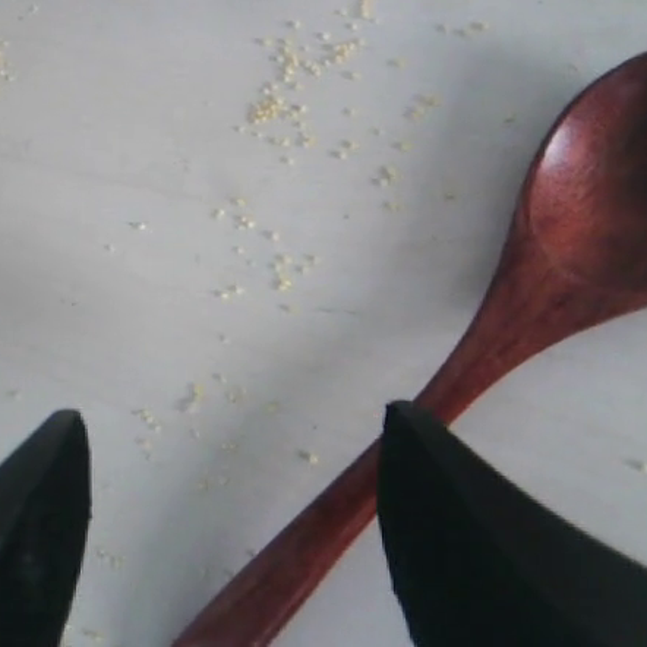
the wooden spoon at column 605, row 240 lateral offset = Right 3 in.
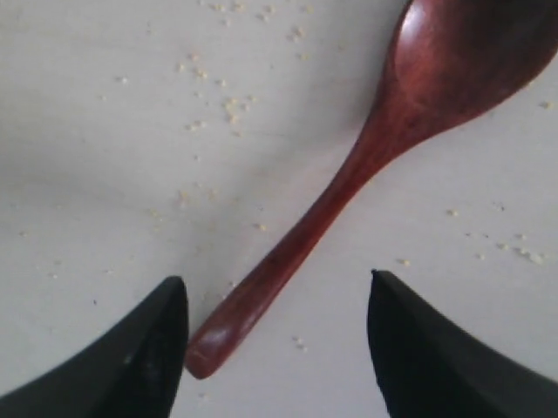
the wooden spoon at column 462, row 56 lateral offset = Right 2 in.
